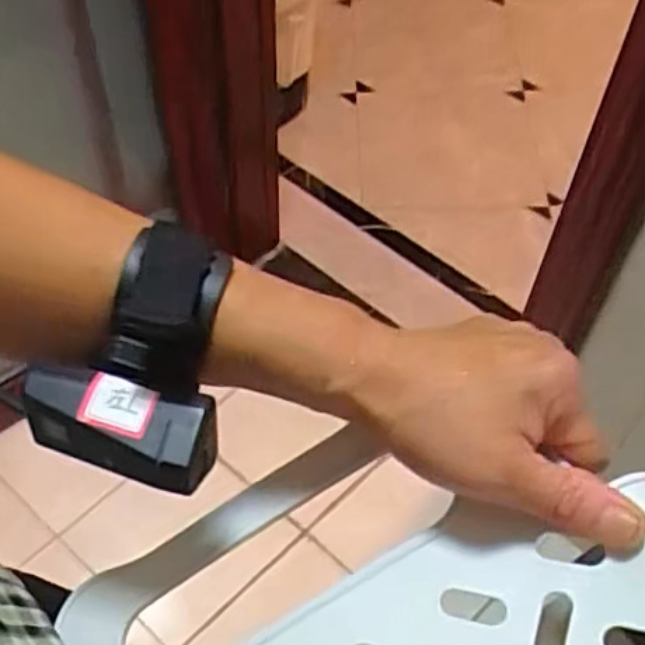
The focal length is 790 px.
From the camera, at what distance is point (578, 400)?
10.77 inches

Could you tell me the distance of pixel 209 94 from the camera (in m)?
1.133

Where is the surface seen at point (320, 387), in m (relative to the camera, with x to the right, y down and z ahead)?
(-0.001, 0.025, 0.278)

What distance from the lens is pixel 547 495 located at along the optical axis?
0.261 metres

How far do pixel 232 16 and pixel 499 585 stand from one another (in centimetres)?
80.3

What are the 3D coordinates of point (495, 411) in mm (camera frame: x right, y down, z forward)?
(57, 32, 268)

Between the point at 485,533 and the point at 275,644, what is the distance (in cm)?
9.0

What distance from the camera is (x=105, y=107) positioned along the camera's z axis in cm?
118.5

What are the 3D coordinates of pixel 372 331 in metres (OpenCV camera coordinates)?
(0.017, 0.006, 0.287)

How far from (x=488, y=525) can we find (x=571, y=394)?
0.174 ft

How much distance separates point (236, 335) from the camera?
28.1 cm

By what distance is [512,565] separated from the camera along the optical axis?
10.73 inches

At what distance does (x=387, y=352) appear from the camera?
0.281 meters

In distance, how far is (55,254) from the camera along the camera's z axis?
0.279 meters

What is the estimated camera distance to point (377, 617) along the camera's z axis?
0.913 ft
